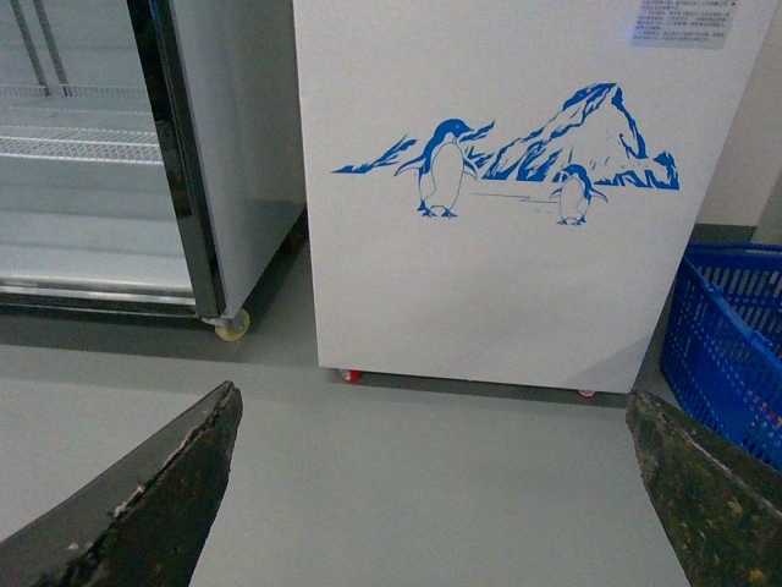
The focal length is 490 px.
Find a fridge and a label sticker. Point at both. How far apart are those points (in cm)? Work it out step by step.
Fridge: pixel (511, 155), depth ≈ 59.1 cm
Label sticker: pixel (668, 23), depth ≈ 50.8 cm
Gap in the image plane ≈ 18.7 cm
Depth gap = 59.1 - 50.8 = 8.3 cm
Distance = √(gap in the image plane² + depth gap²) = √(18.7² + 8.3²) = 20.5 cm
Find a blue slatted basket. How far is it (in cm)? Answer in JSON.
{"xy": [721, 363], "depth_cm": 70.9}
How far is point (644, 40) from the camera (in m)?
0.517
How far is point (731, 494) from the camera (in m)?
0.072
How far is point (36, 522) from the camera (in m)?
0.061
